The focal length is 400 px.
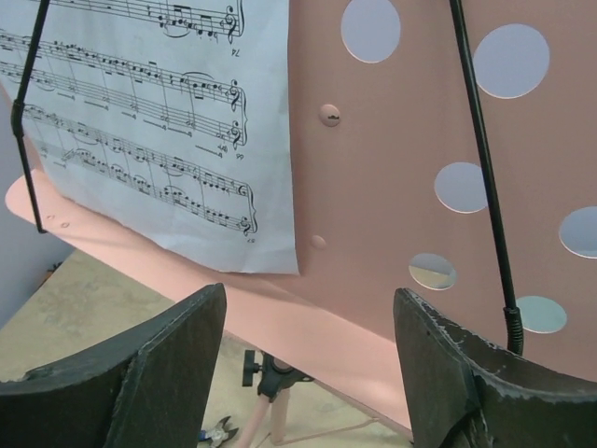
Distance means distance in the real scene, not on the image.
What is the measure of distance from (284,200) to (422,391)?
98mm

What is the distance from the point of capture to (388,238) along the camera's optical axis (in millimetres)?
165

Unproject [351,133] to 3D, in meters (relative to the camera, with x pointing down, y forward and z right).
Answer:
(-0.033, 0.147, 0.020)

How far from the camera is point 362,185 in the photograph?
158 millimetres

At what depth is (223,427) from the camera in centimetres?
57.8

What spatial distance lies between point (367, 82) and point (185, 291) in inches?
6.08

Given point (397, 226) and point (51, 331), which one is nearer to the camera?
point (397, 226)

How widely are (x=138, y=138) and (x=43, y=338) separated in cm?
61.3

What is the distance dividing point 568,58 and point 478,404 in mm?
91

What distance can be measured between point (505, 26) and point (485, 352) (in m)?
0.084

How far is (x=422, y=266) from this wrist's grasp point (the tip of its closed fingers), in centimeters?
5.0

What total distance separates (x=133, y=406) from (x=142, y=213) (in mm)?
170

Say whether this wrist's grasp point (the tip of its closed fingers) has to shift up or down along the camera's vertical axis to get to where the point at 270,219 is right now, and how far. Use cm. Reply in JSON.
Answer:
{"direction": "up", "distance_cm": 2.7}

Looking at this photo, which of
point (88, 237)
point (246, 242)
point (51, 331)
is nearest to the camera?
point (246, 242)

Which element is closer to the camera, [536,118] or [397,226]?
[536,118]

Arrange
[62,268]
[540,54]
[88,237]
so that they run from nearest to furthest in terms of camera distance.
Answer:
[540,54], [88,237], [62,268]

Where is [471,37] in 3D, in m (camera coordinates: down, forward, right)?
(-0.052, 0.109, 0.048)

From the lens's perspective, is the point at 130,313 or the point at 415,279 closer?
the point at 415,279

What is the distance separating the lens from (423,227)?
0.502 ft

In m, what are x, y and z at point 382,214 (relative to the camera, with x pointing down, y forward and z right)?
(-0.004, 0.160, 0.034)

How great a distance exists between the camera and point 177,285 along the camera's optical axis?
0.760ft

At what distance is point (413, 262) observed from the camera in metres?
0.165

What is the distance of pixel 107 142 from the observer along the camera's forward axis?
0.713 ft

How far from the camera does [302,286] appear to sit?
0.214m

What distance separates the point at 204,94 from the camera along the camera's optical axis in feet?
0.538

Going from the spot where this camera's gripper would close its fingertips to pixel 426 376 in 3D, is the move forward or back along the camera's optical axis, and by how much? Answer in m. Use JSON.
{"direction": "back", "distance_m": 0.051}

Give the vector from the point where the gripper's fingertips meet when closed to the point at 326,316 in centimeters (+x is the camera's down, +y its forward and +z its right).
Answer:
(2.4, 6.6, 1.1)
